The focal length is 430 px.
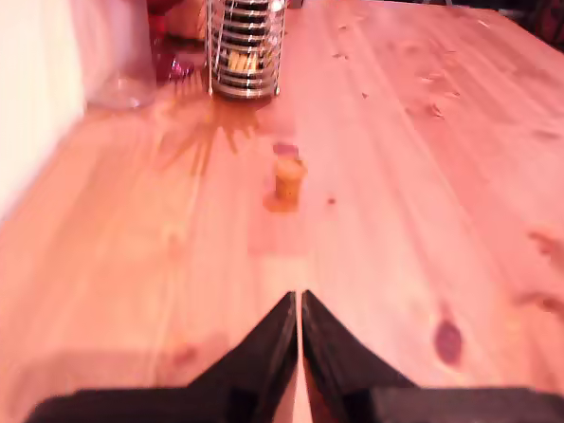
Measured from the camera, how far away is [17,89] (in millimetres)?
345

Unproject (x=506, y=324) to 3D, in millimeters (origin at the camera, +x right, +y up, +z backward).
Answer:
(148, -75, -285)

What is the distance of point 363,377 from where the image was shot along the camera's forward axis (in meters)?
0.08

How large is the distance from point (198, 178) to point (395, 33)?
574 mm

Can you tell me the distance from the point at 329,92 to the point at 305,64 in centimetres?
9.8

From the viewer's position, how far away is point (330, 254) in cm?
32.3

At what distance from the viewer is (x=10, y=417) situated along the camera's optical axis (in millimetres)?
215

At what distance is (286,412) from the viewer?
0.312ft

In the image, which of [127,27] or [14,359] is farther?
[127,27]

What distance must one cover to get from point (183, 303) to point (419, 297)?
0.16 metres

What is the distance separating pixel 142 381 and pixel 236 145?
10.21 inches

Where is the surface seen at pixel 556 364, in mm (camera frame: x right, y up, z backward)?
(168, -94, -264)

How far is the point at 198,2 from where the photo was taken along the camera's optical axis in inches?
23.53

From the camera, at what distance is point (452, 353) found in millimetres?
265

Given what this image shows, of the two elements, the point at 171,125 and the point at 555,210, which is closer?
the point at 555,210

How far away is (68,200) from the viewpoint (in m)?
0.35

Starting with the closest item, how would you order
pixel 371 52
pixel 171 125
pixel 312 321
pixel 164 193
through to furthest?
pixel 312 321 → pixel 164 193 → pixel 171 125 → pixel 371 52

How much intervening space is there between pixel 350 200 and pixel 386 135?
13.8cm

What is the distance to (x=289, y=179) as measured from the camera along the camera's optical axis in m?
0.35

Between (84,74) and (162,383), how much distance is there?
36.3 centimetres

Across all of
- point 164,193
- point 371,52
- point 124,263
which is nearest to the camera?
point 124,263

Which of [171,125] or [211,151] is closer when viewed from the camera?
[211,151]

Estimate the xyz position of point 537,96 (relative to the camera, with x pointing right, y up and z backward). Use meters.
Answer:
(0.358, 0.162, -0.603)
